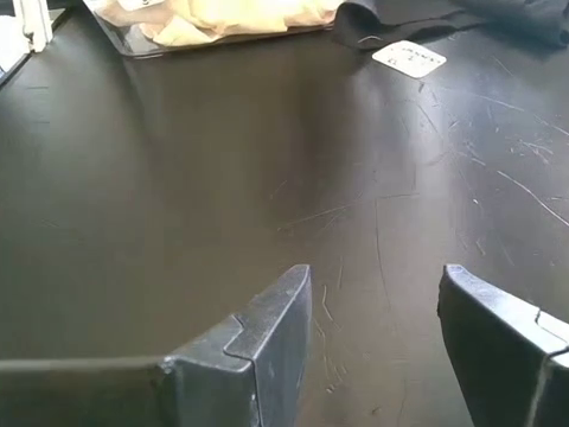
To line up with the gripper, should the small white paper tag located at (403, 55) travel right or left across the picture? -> left
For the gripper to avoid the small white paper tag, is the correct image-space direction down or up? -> down
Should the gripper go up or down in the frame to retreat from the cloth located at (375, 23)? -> down
